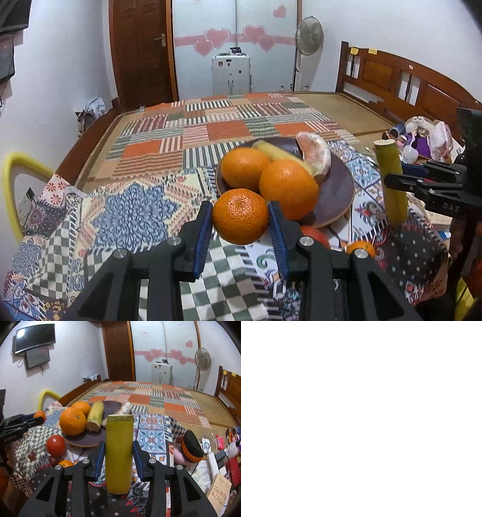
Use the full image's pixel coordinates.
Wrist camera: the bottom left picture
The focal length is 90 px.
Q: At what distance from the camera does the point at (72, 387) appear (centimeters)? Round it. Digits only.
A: 159
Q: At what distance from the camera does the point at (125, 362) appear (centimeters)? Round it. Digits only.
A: 226
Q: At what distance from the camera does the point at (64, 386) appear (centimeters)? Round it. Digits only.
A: 139
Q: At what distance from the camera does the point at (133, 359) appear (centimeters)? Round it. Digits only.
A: 166
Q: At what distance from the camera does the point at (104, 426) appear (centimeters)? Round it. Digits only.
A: 22
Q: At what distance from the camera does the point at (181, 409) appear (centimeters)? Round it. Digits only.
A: 60
